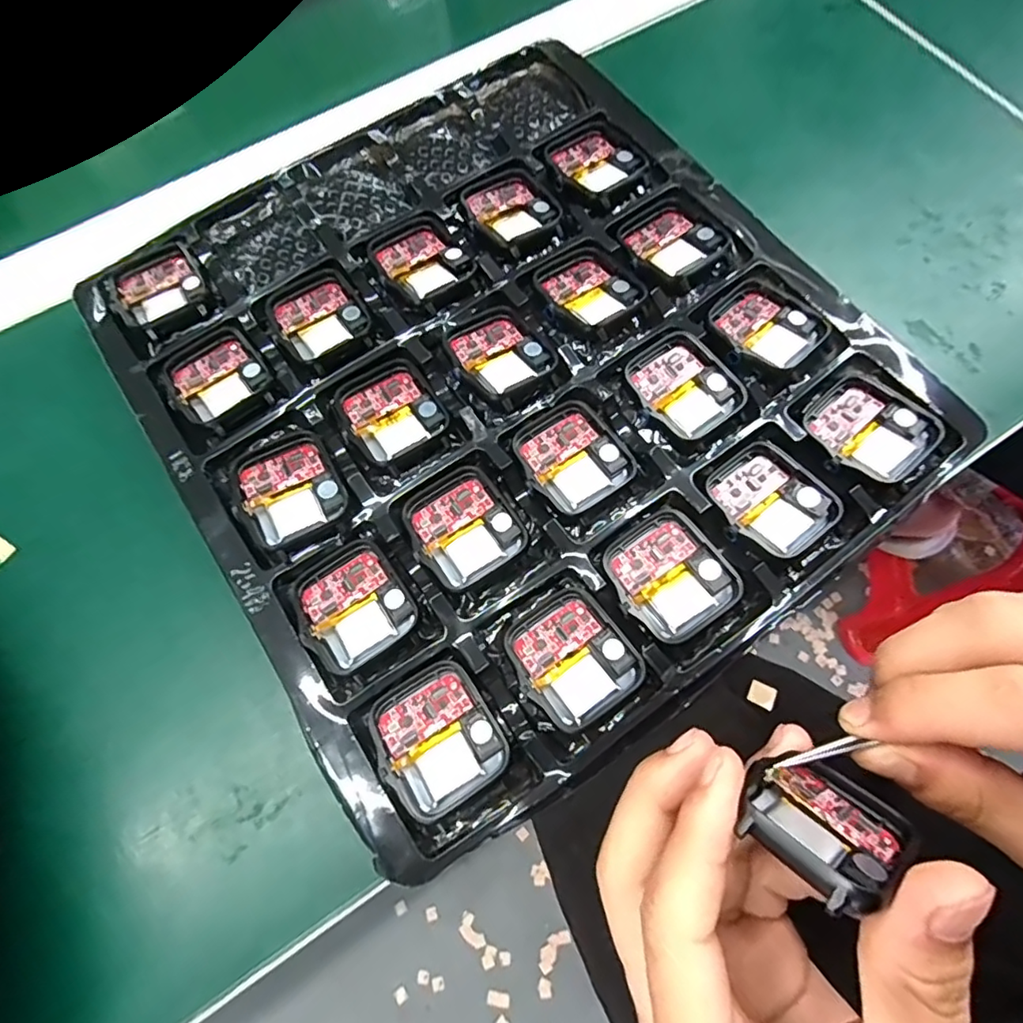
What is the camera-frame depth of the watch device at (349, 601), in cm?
19.9
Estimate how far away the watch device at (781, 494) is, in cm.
20.8
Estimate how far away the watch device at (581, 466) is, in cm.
21.7
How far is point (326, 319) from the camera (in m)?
0.233
